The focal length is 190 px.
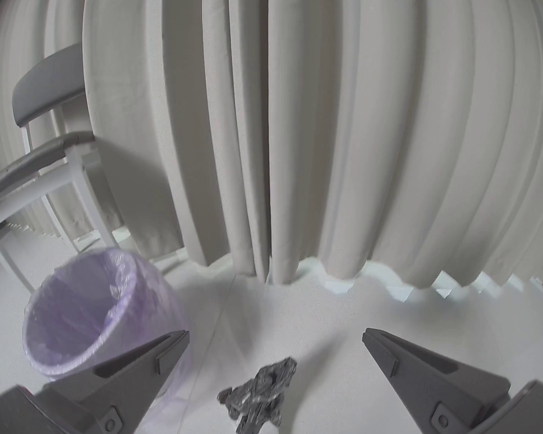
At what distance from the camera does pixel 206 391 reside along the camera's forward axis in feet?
0.84

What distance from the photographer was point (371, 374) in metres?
0.27

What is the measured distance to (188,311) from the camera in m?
0.42

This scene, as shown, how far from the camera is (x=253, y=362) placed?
0.31m

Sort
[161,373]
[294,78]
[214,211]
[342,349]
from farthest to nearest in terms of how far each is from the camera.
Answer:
1. [214,211]
2. [342,349]
3. [294,78]
4. [161,373]

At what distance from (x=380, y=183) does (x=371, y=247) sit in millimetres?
227

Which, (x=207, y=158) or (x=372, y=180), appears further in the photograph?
(x=207, y=158)

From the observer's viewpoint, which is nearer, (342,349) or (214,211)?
(342,349)

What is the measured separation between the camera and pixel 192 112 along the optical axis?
0.35 m

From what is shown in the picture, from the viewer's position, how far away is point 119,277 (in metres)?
0.25

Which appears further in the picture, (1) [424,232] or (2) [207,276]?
(2) [207,276]

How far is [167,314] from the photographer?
8.89 inches

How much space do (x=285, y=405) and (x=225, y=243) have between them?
0.44 metres

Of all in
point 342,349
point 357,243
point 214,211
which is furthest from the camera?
point 214,211

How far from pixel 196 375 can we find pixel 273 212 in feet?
1.22

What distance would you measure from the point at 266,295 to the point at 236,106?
0.43 m

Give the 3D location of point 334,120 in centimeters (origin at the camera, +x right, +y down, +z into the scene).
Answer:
(12.6, -19.8, 35.0)

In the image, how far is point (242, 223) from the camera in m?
0.41

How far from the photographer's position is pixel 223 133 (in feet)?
1.03

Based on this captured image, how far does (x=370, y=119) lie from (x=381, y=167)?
93mm

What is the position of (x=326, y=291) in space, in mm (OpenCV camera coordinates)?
(153, 200, 472)

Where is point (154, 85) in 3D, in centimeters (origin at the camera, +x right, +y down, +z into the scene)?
(-24.8, -29.0, 32.0)

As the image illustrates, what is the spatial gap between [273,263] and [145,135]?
18.03 inches
